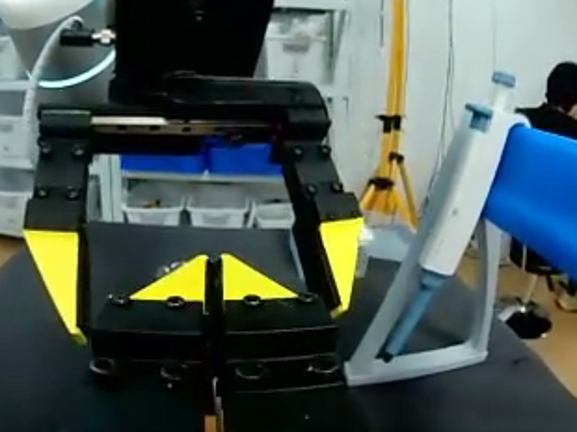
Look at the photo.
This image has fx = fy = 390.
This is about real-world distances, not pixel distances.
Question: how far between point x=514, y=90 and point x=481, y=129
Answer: 2.84 m

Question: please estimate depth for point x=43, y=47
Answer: 0.25 m

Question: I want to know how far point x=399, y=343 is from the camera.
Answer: 0.29 m

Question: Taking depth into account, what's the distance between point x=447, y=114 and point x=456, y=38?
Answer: 0.51 m

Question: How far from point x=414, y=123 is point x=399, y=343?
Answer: 2.33 m

